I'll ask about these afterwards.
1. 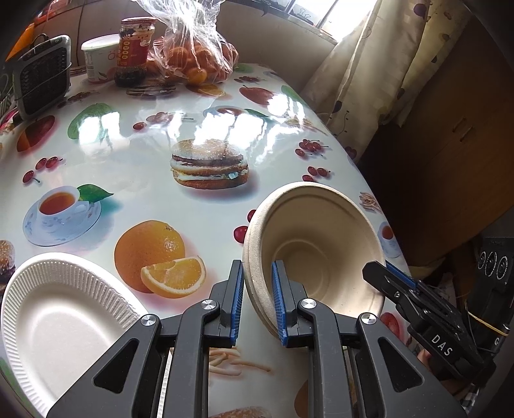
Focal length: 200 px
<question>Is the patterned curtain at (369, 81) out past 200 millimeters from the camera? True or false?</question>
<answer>true</answer>
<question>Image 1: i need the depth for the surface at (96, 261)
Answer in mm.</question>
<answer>124 millimeters</answer>
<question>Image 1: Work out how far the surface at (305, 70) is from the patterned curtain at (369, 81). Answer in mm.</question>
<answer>289 millimeters</answer>
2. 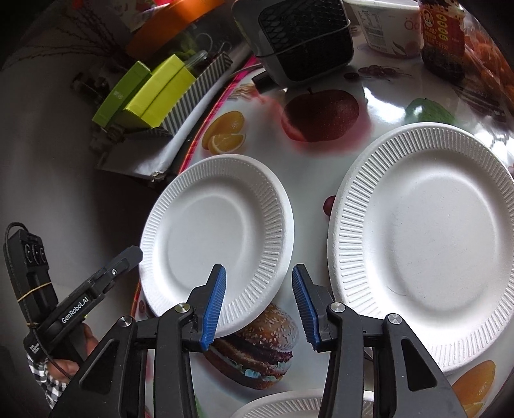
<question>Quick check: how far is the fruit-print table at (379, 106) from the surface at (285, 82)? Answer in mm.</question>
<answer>106 millimeters</answer>
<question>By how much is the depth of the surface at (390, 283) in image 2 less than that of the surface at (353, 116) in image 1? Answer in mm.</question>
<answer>368 millimeters</answer>
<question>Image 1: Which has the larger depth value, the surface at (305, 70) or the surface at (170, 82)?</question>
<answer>the surface at (305, 70)</answer>
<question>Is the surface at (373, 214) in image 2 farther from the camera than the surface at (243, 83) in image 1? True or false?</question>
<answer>false</answer>
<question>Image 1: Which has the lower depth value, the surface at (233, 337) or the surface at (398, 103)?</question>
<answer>the surface at (233, 337)</answer>
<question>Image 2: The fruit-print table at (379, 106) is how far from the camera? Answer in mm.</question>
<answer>141 millimeters</answer>
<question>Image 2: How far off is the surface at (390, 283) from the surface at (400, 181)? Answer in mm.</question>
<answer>69 millimeters</answer>
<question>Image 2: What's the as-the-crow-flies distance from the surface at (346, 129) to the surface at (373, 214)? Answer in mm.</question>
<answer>86 millimeters</answer>
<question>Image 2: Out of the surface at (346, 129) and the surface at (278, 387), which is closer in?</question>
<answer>the surface at (278, 387)</answer>
